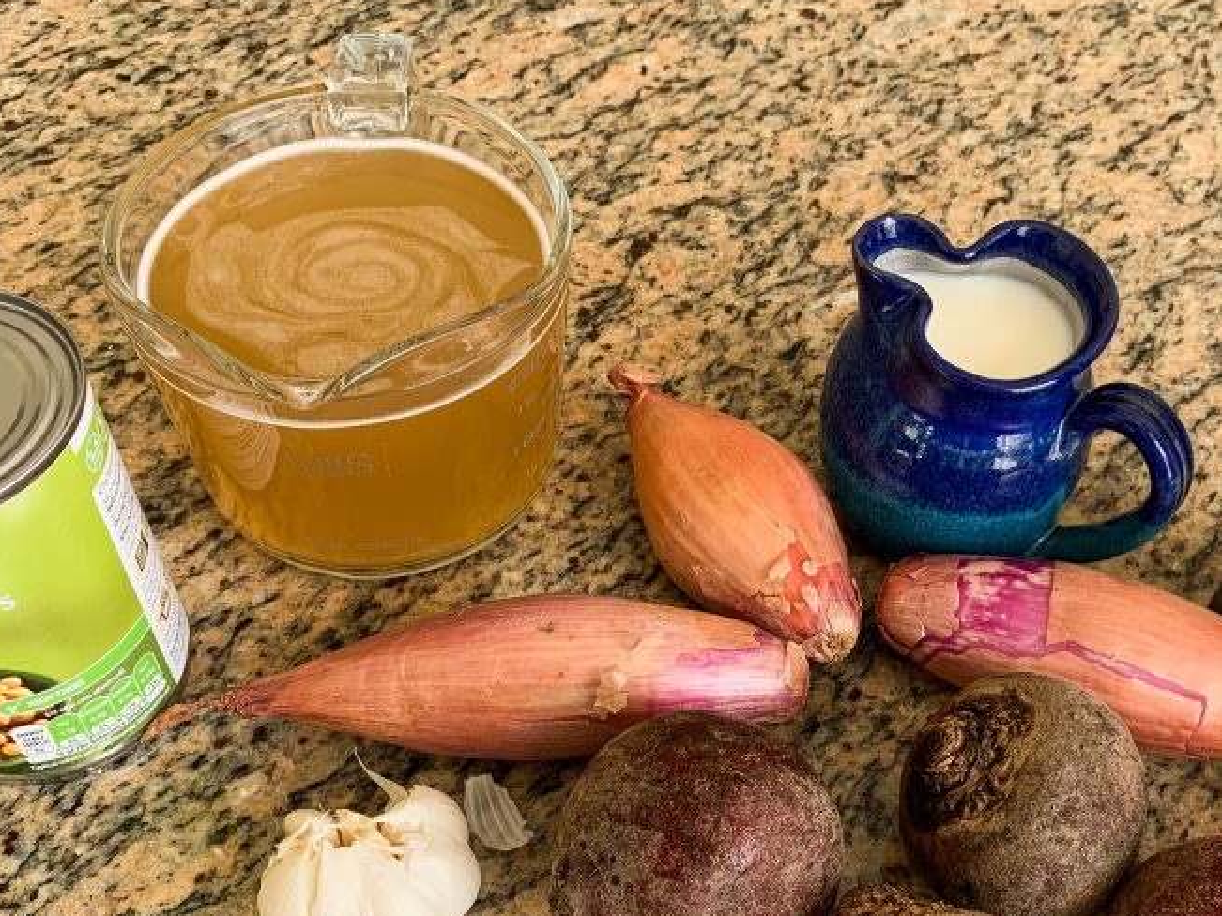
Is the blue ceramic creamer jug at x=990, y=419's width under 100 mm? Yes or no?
Yes.
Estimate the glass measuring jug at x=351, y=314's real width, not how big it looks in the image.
108 mm.
